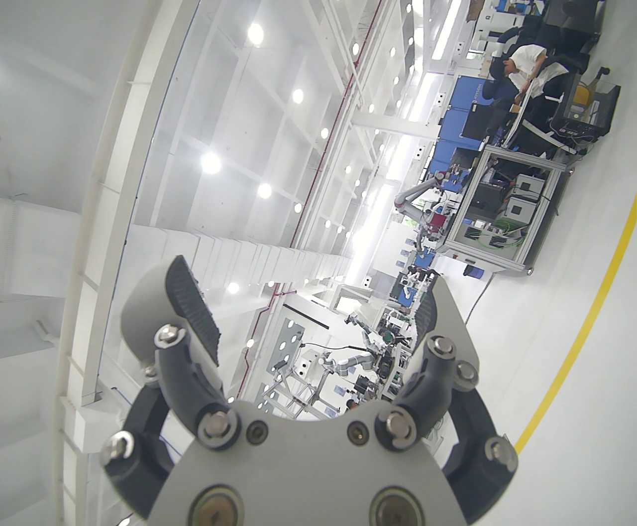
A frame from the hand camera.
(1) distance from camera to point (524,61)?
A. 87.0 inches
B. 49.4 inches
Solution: A
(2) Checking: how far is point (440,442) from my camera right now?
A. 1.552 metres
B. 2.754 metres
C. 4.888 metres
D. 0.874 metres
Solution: B
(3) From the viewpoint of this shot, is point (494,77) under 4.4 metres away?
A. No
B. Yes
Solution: B
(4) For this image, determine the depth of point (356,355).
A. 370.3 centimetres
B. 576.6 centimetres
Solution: A
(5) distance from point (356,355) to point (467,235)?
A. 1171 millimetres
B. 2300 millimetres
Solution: B
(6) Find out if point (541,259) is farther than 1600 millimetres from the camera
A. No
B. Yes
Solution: B
